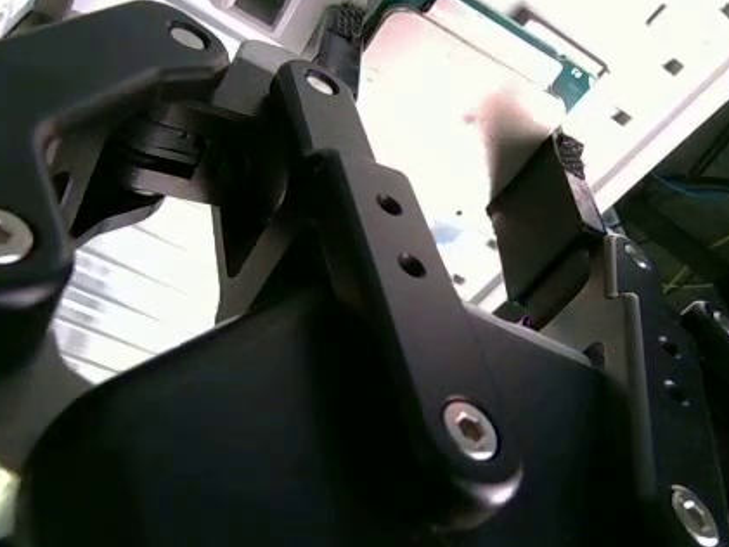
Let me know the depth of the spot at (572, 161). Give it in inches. 6.0
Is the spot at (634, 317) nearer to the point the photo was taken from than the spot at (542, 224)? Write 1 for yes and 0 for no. 1
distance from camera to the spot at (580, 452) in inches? 3.4
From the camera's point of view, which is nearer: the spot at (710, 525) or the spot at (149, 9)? spot at (710, 525)
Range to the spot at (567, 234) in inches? 5.5
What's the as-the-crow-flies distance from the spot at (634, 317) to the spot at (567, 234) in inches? 1.4
